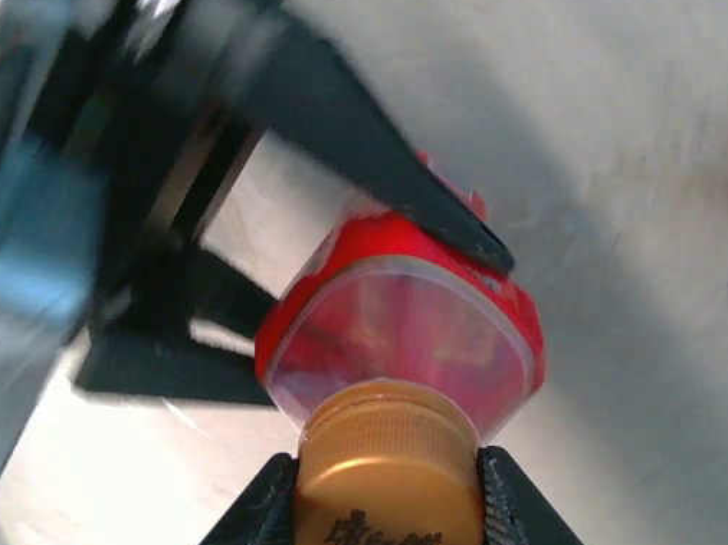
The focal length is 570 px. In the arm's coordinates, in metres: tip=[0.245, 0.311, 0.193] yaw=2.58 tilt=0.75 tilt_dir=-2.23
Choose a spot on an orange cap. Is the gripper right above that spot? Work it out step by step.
Orange cap: at (387, 511)
Where the gripper would land: (358, 451)
Error right in the picture ≈ -0.002 m
Error up in the picture ≈ -0.002 m
Picture right, in the arm's axes = (cos(yaw), sin(yaw)) = (cos(2.58), sin(2.58)) = (-0.846, 0.533)
Picture up, in the arm's axes = (-sin(yaw), cos(yaw)) = (-0.533, -0.846)
Move = error right × picture right + error up × picture up = -0.002 × (-0.846, 0.533) + (-0.002) × (-0.533, -0.846) = (0.003, 0.001) m
Goal = tip + move = (0.245, 0.311) + (0.003, 0.001) = (0.248, 0.312) m
Length of the move = √(0.003² + 0.001²) = 0.003 m
Lined up (within 0.02 m)? 0.003 < 0.02, so yes
